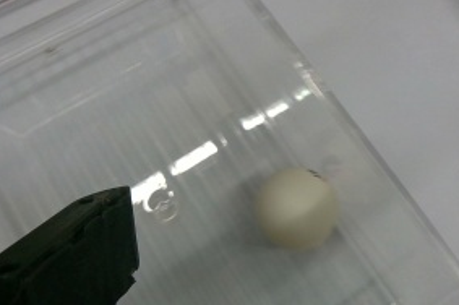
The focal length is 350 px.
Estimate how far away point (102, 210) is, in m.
0.076
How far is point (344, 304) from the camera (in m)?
0.189
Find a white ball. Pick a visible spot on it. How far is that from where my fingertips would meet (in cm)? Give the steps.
Where the fingertips would meet: at (307, 211), depth: about 11.4 cm
White ball: at (297, 208), depth: about 17.5 cm
Forward = object depth - fingertip depth = 17.5 - 11.4 = 6.1 cm
Right of the fingertips: about 0.0 cm
Down from the fingertips: about 0.2 cm
Total distance = sqrt(forward^2 + right^2 + down^2) = sqrt(6.1^2 + 0.0^2 + 0.2^2) = 6.1 cm
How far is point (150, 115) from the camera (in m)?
0.205
